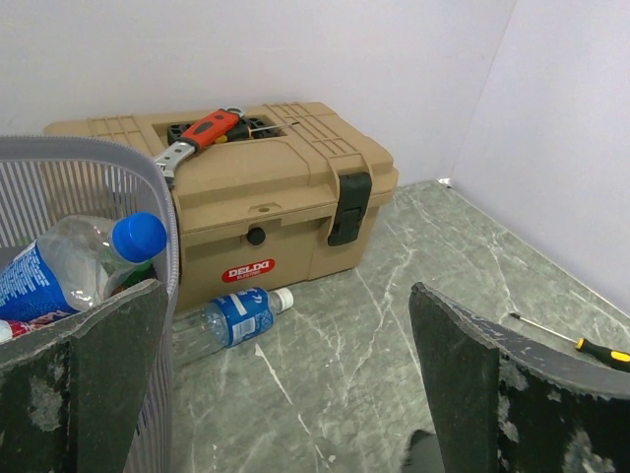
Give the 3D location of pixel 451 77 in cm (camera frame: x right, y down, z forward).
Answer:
(27.7, -32.3, 87.0)

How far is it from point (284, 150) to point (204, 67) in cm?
18.6

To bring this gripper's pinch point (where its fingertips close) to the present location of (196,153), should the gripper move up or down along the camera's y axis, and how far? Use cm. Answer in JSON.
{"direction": "up", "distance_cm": 11.7}

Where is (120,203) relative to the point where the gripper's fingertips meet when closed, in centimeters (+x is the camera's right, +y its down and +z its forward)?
(-15.4, -4.6, 20.4)

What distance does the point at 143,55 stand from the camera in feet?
1.83

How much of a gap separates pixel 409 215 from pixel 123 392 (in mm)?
814

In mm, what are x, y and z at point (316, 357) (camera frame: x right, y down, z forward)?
(2, 161, 568)

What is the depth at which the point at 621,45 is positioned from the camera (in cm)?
70.5

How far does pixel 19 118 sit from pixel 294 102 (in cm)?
38.6

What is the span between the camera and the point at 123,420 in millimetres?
113

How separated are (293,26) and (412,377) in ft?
1.76

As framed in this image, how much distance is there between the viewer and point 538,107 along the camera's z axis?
2.760 feet

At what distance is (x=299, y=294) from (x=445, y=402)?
0.55 metres

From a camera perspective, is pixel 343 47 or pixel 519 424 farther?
pixel 343 47

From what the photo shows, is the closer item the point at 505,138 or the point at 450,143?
the point at 505,138

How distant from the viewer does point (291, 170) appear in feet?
1.74

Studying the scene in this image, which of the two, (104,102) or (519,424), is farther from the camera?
(104,102)

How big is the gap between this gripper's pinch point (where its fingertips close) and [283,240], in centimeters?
43.5

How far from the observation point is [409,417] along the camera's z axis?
51.6cm

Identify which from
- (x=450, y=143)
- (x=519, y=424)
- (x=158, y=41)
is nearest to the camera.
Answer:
(x=519, y=424)

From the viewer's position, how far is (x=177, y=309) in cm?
56.2

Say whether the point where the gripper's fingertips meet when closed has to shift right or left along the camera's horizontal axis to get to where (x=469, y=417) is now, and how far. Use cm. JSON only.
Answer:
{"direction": "right", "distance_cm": 4.5}

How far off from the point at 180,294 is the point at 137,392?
439 millimetres

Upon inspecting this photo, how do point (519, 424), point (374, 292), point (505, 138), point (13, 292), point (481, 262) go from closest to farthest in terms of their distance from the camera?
point (519, 424) < point (13, 292) < point (374, 292) < point (481, 262) < point (505, 138)

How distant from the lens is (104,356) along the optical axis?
0.335ft

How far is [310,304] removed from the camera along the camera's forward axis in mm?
641

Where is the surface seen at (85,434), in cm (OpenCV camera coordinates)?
(-5.2, 4.4, 9.3)
